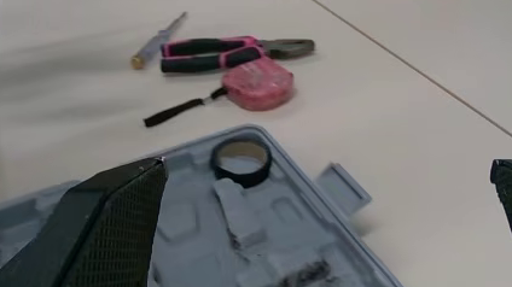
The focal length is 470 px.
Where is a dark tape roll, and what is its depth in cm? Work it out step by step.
Position in the image: (237, 147)
Opposite edges: (212, 150), (270, 169)
Size in pixels = sqrt((270 - 212)^2 + (169 - 150)^2) = 61 px
Real size: about 4.5 cm
Depth = focal length * real size / size in pixels = 470 * 4.5 / 61 = 34.7 cm
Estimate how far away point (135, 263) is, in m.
0.085
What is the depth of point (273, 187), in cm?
31.9
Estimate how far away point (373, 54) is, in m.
0.488
